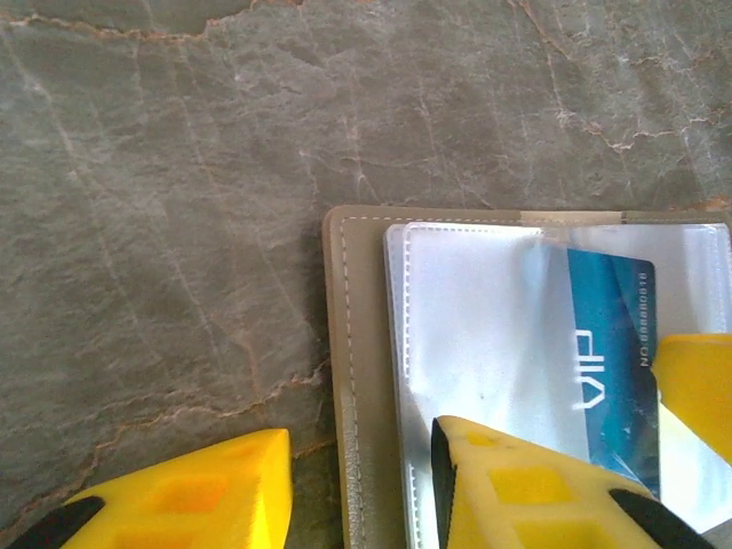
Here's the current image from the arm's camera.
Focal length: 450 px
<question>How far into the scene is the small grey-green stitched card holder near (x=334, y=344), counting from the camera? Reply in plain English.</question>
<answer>I'd estimate 9.9 centimetres.</answer>
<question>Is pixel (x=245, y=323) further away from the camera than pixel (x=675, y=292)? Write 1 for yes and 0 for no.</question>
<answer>0</answer>
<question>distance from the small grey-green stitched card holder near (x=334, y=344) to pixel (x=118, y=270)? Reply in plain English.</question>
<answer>It's about 4.5 centimetres.</answer>
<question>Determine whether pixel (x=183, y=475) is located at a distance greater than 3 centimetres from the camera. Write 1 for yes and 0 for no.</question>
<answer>1</answer>
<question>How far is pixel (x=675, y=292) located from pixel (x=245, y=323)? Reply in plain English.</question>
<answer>~13.7 centimetres</answer>
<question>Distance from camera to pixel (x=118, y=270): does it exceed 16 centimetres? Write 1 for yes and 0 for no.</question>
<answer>0</answer>
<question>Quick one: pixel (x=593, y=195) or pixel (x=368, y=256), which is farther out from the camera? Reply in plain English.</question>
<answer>Pixel (x=593, y=195), it's more distant.</answer>
